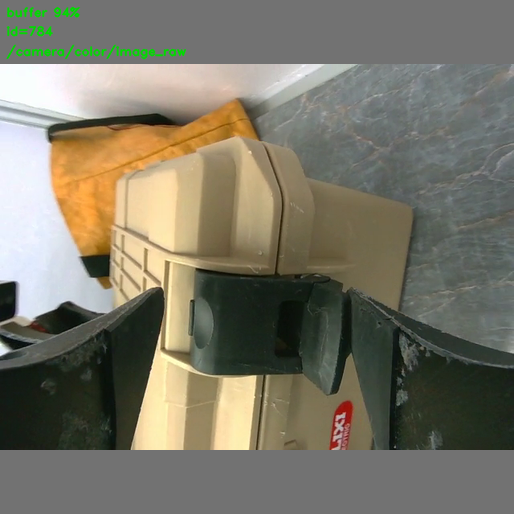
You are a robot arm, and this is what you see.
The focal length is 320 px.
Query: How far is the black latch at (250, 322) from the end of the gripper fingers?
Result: 14 mm
